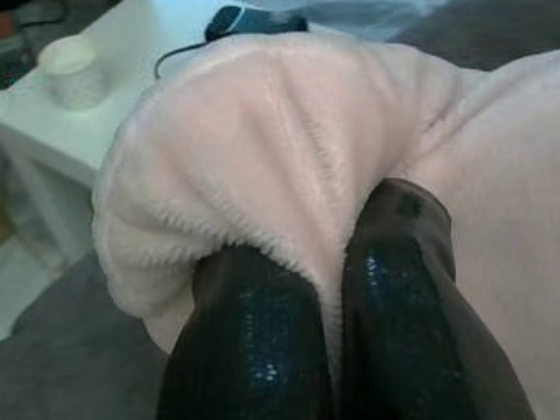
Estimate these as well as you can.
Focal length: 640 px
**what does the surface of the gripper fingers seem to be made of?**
they look like they're covered in a shiny black rubber or plastic.

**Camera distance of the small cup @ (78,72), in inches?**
27.1

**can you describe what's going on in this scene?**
two shiny black gripper fingers are pressed up against a fluffy pale pink fabric, which is bunched up around them. behind it there's a white table with a pale cup and a dark object with a cord. the fabric seems to be lying on a grey surface.

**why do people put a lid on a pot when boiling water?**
to trap heat so it boils faster

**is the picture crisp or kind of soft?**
kind of soft and grainy

